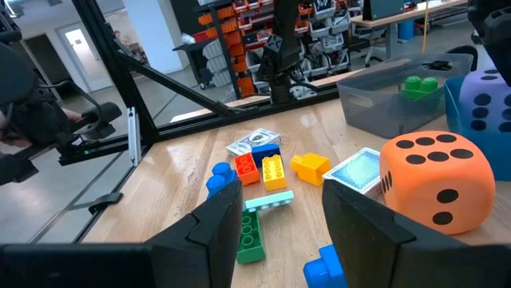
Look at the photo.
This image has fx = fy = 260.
If a gradient fades the image to black at its bottom edge, which of the green brick @ <251, 249> or the big orange spotted die @ <435, 169> would be dimmed more? Answer: the green brick
When the green brick @ <251, 249> is pulled away from the big orange spotted die @ <435, 169>, which side of the green brick @ <251, 249> goes last, right or left? Answer: right
Is this statement false or true: the big orange spotted die @ <435, 169> is not to the right of the green brick @ <251, 249>? Answer: false
